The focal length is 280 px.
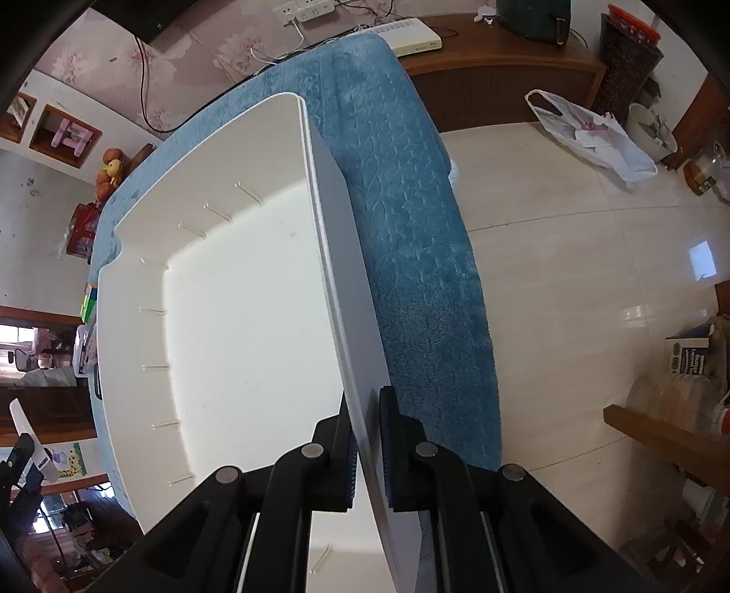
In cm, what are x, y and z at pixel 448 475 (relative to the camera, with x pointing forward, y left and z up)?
(6.8, -2.2, -4.3)

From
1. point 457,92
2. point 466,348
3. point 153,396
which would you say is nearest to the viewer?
point 466,348

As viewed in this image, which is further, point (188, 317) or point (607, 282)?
point (607, 282)

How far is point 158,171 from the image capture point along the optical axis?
29.5cm

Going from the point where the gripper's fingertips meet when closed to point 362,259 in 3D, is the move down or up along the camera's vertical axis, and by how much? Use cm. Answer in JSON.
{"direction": "up", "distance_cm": 7.3}

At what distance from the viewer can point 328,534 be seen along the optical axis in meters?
0.168

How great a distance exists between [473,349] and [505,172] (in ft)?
2.941

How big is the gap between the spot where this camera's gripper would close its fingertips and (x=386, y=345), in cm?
4.0

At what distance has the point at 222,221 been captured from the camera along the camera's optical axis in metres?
0.215

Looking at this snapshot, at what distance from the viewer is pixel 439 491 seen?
0.063 meters

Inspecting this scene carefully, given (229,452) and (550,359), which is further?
(550,359)

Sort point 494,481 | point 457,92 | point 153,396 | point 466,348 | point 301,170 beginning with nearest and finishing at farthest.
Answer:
1. point 494,481
2. point 466,348
3. point 301,170
4. point 153,396
5. point 457,92

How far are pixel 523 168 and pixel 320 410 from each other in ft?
3.231

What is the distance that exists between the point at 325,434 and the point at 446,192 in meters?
0.153

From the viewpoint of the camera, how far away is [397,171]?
0.542 feet

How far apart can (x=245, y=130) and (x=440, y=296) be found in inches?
6.30

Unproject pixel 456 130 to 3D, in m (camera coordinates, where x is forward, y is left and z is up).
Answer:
(0.817, -0.319, 0.706)

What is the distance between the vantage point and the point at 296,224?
19.5cm

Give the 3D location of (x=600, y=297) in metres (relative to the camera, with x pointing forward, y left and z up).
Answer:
(0.653, -0.718, 0.078)

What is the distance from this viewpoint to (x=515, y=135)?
75.5cm

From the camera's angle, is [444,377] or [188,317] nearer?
[444,377]

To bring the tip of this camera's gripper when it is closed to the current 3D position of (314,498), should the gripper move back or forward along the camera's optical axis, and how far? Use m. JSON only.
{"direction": "back", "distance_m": 0.062}

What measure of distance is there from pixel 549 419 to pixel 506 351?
257 mm

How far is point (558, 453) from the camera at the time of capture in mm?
651

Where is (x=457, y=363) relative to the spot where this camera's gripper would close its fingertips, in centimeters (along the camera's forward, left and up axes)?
(2.0, -4.8, 1.4)

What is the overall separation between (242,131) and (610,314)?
981 mm

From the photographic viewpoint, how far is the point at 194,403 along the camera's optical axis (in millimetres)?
216
